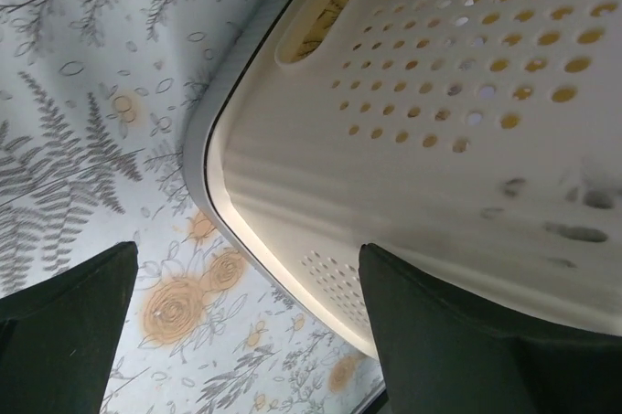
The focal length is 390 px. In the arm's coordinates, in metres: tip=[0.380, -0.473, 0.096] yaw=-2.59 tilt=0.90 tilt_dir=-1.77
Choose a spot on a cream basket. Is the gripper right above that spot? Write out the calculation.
Cream basket: pixel (418, 126)
Spot straight below the gripper: (148, 202)
Gap right in the image: about 0.035 m
Gap up in the image: about 0.048 m
Image right, in the arm's axes = (cos(yaw), sin(yaw)) = (cos(-2.59), sin(-2.59)) = (-0.852, -0.524)
Image up, in the arm's axes = (-sin(yaw), cos(yaw)) = (0.524, -0.852)
Move = gap right * image right + gap up * image up = 0.035 * (-0.852, -0.524) + 0.048 * (0.524, -0.852) = (-0.005, -0.059) m
New position = tip + move = (0.380, -0.473) + (-0.005, -0.059) = (0.375, -0.532) m
Distance to move = sqrt((-0.005)^2 + (-0.059)^2) = 0.059 m
Lined up (within 0.02 m)? 0.059 >= 0.02, so no
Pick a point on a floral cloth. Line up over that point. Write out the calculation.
Floral cloth: pixel (40, 73)
Spot straight below the gripper: (148, 202)
Gap right in the image: about -0.045 m
Gap up in the image: about 0.066 m
Image right, in the arm's axes = (cos(yaw), sin(yaw)) = (cos(-2.59), sin(-2.59)) = (-0.852, -0.524)
Image up, in the arm's axes = (-sin(yaw), cos(yaw)) = (0.524, -0.852)
Move = gap right * image right + gap up * image up = -0.045 * (-0.852, -0.524) + 0.066 * (0.524, -0.852) = (0.073, -0.033) m
New position = tip + move = (0.380, -0.473) + (0.073, -0.033) = (0.453, -0.506) m
Distance to move = sqrt(0.073^2 + (-0.033)^2) = 0.080 m
Already lined up (within 0.02 m)? 0.080 >= 0.02, so no
